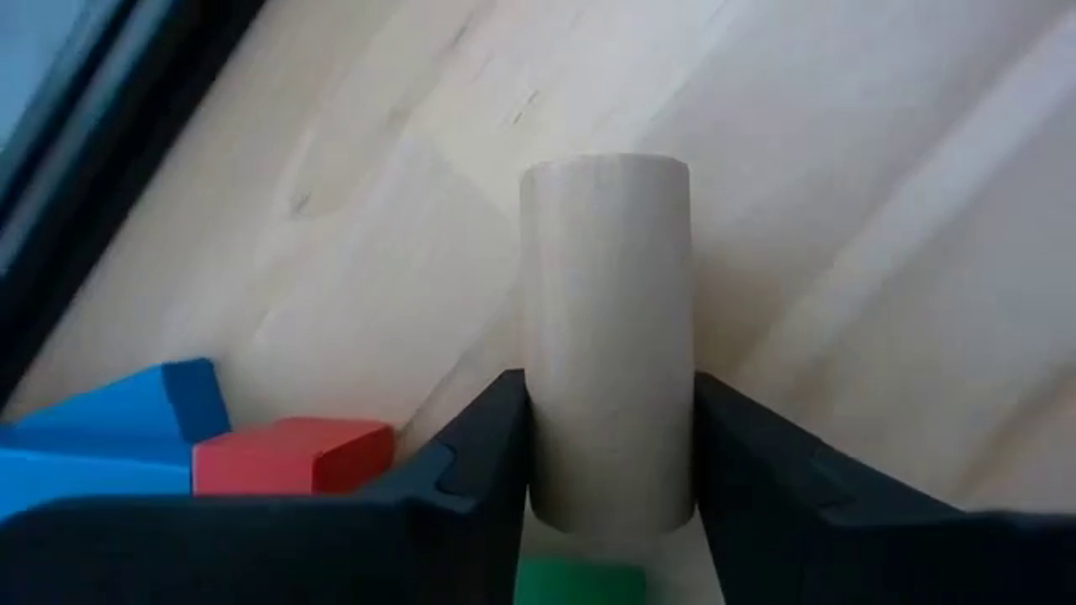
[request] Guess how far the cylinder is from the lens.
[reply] 0.083 m
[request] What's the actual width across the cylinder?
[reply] 0.027 m
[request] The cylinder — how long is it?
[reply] 0.059 m
